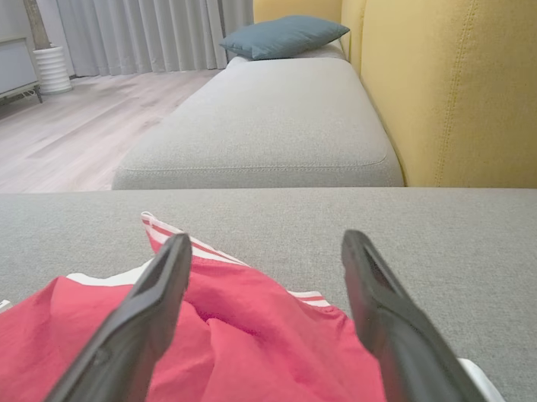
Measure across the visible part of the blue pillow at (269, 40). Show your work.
Real size ~ 52.4 cm
Endpoints: (230, 50), (338, 24)
Apparent size = sqrt((338 - 230)**2 + (50 - 24)**2) = 111 px
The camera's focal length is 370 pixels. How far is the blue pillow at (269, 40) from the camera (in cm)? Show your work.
Depth = focal length * real size / apparent size = 370 * 52.4 / 111 = 174.7 cm
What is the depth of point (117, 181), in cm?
73.9
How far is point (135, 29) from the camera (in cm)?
371.9
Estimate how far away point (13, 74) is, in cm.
271.7
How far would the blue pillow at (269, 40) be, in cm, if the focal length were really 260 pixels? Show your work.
Depth = focal length * real size / apparent size = 260 * 52.4 / 111 = 122.7 cm
